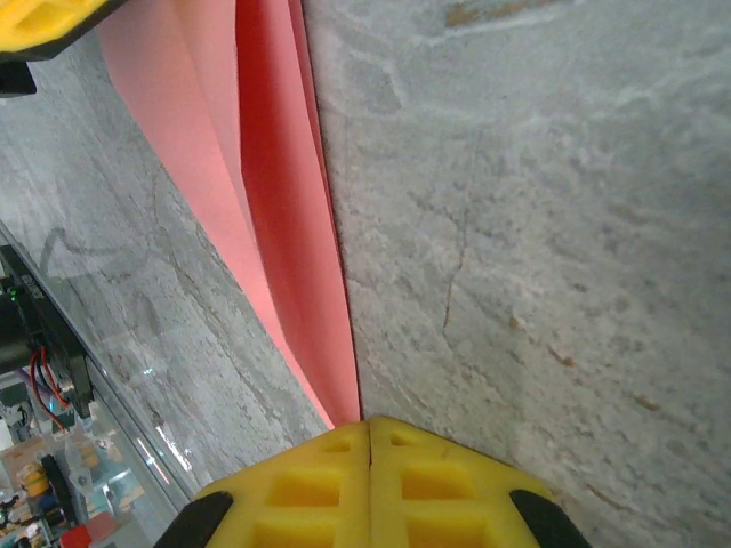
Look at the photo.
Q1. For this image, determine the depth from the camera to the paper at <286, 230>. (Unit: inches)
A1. It's 3.5 inches away.

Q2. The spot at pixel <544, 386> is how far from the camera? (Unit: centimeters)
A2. It's about 6.4 centimeters away.

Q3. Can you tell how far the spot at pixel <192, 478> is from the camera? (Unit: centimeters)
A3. Estimated at 20.4 centimeters.

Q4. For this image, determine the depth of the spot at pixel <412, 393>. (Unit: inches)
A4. Around 3.3 inches.

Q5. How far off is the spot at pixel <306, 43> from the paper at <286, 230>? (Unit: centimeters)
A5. About 3.4 centimeters, straight-line.

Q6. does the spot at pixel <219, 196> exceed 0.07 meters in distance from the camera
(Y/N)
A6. Y

